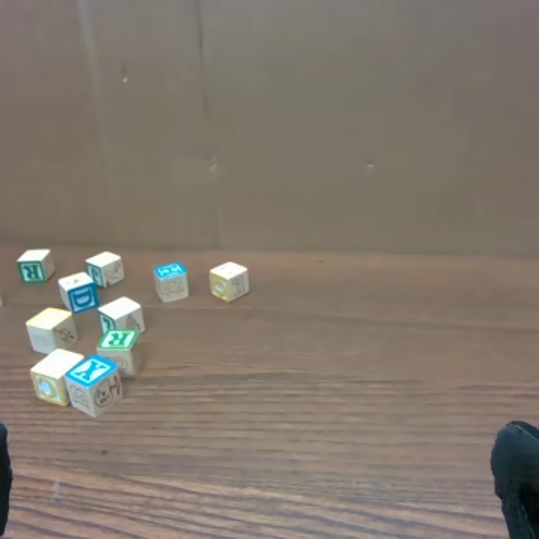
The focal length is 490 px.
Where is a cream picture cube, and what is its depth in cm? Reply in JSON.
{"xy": [51, 328], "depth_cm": 43.3}
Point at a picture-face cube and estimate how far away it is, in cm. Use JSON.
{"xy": [95, 388], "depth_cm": 36.1}
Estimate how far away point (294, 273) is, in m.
0.580
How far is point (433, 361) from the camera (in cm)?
41.6
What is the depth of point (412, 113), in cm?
54.6
